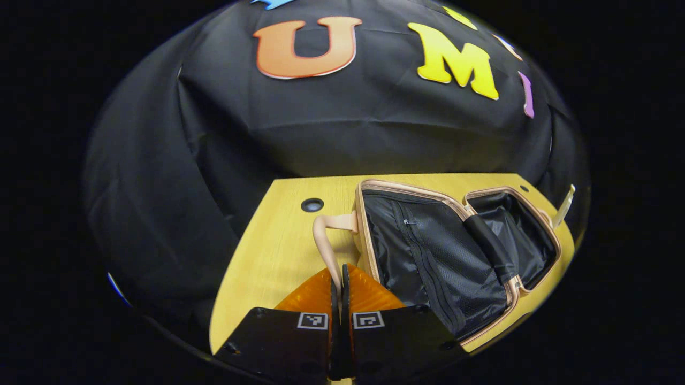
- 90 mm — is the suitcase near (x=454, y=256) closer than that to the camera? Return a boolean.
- false
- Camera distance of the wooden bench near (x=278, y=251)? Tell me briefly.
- 260 mm or so.
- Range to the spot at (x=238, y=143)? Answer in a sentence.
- The depth is 390 mm.
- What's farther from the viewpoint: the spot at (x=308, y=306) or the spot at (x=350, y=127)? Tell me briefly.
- The spot at (x=350, y=127).
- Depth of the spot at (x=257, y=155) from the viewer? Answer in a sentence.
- I'd say 426 mm.
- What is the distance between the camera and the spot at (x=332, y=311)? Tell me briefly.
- 72 mm from the camera.
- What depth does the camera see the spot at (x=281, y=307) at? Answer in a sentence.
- It's roughly 71 mm from the lens.
